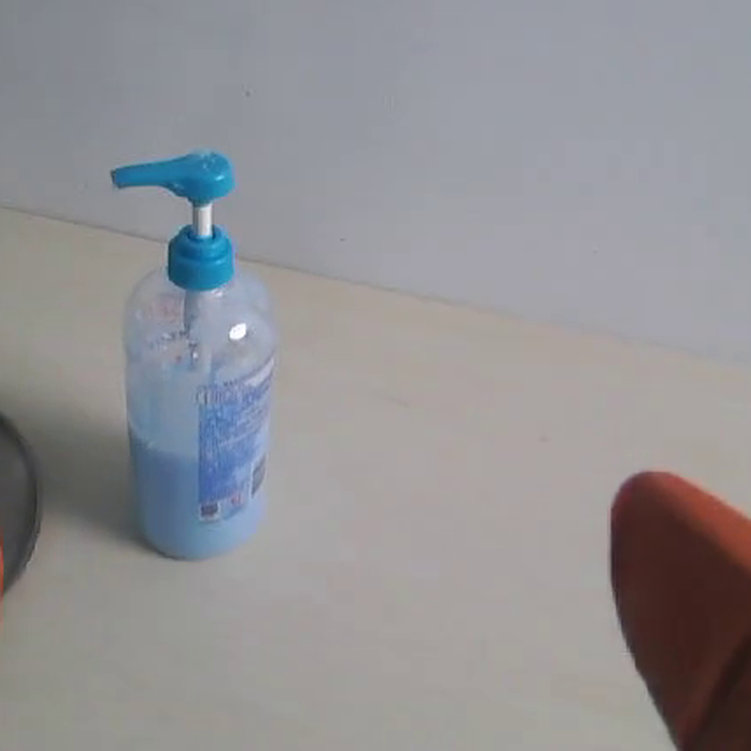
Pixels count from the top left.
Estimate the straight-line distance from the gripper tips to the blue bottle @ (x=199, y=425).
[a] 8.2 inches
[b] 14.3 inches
[b] 14.3 inches

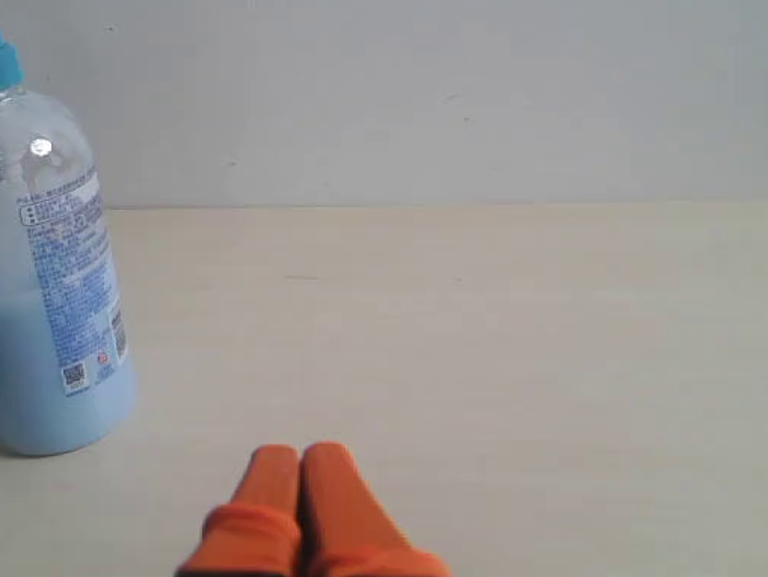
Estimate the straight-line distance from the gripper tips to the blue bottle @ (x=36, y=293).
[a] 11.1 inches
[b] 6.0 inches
[a] 11.1 inches

